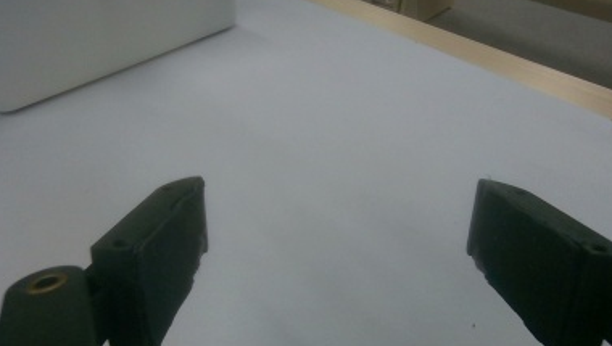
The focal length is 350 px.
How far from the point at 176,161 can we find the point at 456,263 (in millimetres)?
208

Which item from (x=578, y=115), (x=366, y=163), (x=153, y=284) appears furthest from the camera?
(x=578, y=115)

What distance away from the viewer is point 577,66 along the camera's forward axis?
1.630m

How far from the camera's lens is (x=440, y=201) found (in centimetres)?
23.9

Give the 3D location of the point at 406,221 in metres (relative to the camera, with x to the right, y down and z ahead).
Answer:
(0.066, 0.032, 0.229)

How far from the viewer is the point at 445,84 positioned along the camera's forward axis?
1.092 ft

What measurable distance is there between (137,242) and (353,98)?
0.906 feet

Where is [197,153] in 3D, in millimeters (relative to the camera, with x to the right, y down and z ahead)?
(-85, -15, 273)

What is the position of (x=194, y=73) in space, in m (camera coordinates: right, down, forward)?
(-0.111, -0.100, 0.348)

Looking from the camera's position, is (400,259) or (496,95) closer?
(400,259)

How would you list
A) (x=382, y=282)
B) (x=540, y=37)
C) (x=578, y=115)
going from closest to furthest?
(x=382, y=282), (x=578, y=115), (x=540, y=37)

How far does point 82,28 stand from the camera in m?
0.300

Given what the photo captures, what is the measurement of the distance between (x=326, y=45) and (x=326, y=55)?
0.021 m

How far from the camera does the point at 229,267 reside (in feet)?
0.685

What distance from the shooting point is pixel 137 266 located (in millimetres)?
63

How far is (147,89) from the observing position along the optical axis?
12.98 inches

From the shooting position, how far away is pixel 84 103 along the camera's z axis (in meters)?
0.314

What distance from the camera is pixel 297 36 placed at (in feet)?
1.305

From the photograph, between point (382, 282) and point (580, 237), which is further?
point (382, 282)

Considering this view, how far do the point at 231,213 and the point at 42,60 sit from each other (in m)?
0.218

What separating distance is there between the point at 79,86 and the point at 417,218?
328 mm

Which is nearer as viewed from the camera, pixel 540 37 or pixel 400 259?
pixel 400 259

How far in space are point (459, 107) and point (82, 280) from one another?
12.30 inches
